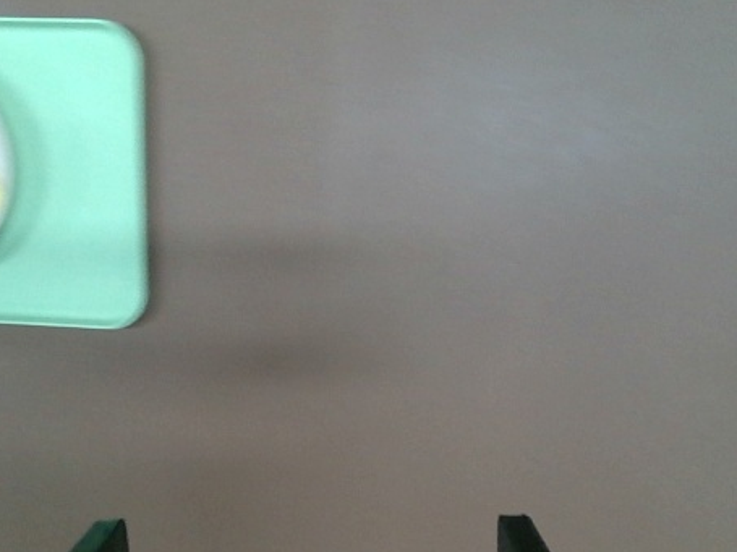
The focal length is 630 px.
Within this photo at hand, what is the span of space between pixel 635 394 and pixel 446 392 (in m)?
0.17

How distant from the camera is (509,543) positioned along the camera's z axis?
13.4cm

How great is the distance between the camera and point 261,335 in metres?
0.56

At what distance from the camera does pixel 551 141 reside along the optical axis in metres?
0.52

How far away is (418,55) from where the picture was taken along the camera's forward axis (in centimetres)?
51.9

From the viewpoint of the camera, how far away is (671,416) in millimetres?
553

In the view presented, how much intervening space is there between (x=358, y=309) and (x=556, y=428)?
207 mm

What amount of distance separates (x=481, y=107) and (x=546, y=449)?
306 millimetres

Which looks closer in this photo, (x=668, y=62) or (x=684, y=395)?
(x=668, y=62)

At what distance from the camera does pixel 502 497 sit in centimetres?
57.3

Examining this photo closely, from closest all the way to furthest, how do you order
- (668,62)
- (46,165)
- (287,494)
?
(668,62) → (46,165) → (287,494)

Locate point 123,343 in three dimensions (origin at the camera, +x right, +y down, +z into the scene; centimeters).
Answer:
(-22.6, 6.3, 57.2)

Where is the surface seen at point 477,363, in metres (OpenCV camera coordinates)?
(0.096, 0.078, 0.556)

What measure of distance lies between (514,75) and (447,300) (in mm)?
194

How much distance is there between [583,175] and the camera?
1.727ft

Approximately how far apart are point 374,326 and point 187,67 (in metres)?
0.27

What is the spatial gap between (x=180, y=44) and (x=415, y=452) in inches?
16.21

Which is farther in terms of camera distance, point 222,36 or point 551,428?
point 551,428

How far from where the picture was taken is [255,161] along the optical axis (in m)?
0.54

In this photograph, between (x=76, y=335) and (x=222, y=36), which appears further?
(x=76, y=335)

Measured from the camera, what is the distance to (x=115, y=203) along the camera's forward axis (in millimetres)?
549

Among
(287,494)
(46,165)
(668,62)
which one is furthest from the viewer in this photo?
(287,494)

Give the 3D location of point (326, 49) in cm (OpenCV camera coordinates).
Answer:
(-3.5, -18.7, 52.2)
